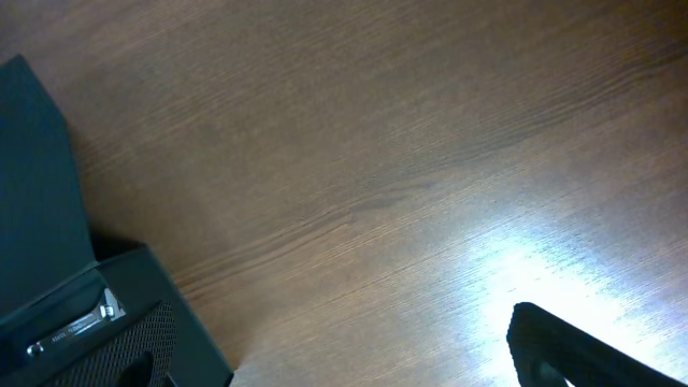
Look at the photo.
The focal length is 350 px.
**Depth to the wrench at <81, 326>, please. In mm, please.**
396 millimetres.

**Depth to the spot at pixel <611, 274>, please. In mm, please.**
397 millimetres.

**Depth to the spot at pixel <302, 33>, please. In mm, please.**
374 millimetres.

